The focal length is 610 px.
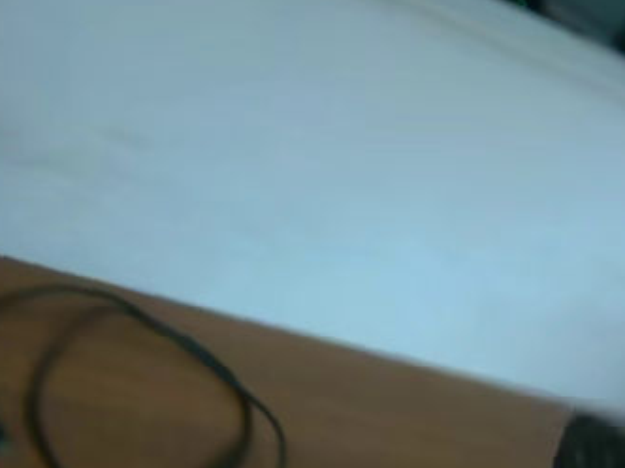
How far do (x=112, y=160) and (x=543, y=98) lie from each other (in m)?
0.39

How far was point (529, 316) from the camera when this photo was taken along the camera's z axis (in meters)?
0.72

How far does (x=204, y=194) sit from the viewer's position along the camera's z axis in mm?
577

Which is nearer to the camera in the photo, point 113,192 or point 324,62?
point 324,62

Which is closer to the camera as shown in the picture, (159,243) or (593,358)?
(159,243)

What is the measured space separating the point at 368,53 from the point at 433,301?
11.76 inches

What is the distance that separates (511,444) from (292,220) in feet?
1.18

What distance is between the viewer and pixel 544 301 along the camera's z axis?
708mm

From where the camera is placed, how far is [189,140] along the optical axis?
1.781 feet

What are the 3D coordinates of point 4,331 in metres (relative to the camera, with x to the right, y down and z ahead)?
(-0.271, 0.086, 0.522)

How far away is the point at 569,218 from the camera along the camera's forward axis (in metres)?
0.64

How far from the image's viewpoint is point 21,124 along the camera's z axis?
20.30 inches

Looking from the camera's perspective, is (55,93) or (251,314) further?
(251,314)

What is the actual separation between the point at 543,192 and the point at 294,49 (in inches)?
11.47

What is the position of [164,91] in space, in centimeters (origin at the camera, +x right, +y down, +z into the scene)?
(-12.7, -12.2, 51.4)

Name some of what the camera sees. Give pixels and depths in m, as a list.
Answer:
- pale wall (236, 130): 0.542 m

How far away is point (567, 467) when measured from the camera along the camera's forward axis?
0.10 metres

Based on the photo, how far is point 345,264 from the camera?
644mm
